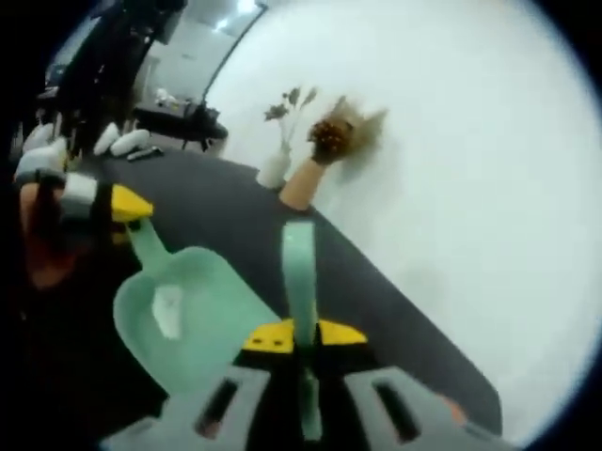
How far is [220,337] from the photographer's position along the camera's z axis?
0.473 ft

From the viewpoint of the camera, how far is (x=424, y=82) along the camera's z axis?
39.8 cm

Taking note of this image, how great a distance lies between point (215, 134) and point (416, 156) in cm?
112.0

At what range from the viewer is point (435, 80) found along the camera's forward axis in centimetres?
37.3

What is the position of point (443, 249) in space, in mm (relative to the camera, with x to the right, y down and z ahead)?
(324, 54, 396)

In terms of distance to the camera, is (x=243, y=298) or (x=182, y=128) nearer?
(x=243, y=298)

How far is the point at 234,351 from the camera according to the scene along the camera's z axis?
14.1cm

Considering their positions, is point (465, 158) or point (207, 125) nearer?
point (465, 158)

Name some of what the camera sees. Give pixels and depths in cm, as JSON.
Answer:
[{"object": "dark desk", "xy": [245, 230], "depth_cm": 32.6}, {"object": "mint dustpan", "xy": [194, 315], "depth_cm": 14.4}, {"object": "pale scrap", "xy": [167, 308], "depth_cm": 12.9}, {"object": "broom handle", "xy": [299, 272], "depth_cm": 6.6}]

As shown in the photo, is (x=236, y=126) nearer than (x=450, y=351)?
No

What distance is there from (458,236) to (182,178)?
629 millimetres

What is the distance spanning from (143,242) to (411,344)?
42.1 cm

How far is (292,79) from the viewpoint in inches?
29.75

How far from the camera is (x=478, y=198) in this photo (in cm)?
33.8

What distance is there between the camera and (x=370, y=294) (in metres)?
0.366

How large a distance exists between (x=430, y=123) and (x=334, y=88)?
1.276ft

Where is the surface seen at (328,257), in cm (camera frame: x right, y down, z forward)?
(4.0, 6.4, 40.4)

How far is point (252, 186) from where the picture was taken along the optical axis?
51.2 centimetres
